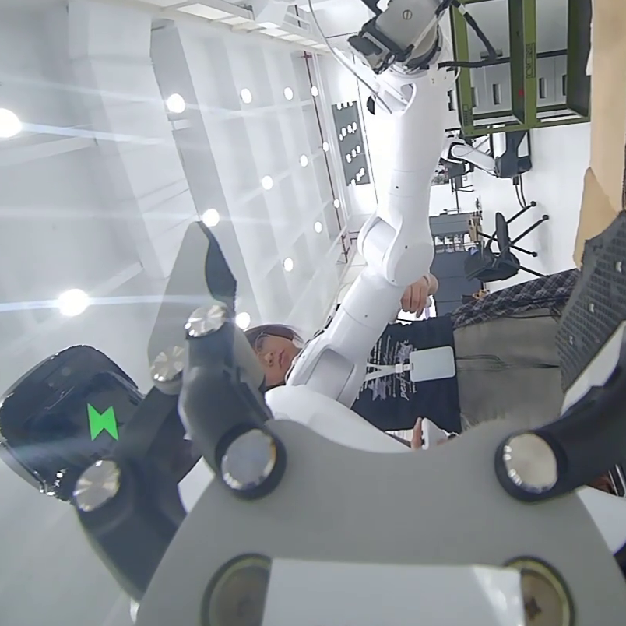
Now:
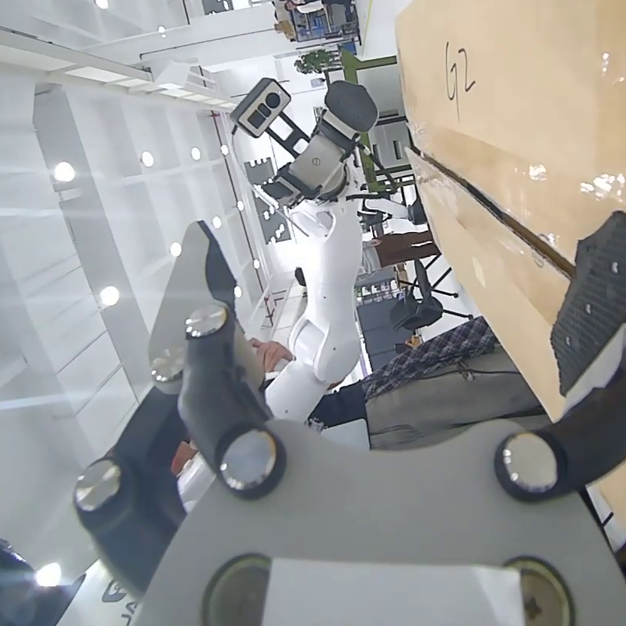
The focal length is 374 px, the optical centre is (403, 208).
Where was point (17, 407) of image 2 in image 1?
[133, 303]
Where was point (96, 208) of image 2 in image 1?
[202, 138]
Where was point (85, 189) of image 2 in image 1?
[193, 120]
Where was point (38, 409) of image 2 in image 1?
[150, 307]
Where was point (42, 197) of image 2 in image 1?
[157, 125]
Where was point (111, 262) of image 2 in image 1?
[213, 188]
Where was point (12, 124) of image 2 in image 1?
[132, 56]
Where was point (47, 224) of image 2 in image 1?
[162, 149]
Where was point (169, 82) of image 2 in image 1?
[268, 21]
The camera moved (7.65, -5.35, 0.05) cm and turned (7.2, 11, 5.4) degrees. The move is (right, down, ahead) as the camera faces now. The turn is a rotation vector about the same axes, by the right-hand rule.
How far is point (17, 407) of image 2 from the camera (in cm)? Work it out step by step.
In image 1: (133, 303)
Lens distortion: too large to triangulate
Depth ~ 325.3 cm
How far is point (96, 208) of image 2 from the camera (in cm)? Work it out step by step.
In image 1: (202, 138)
Lens distortion: too large to triangulate
Depth ~ 426.5 cm
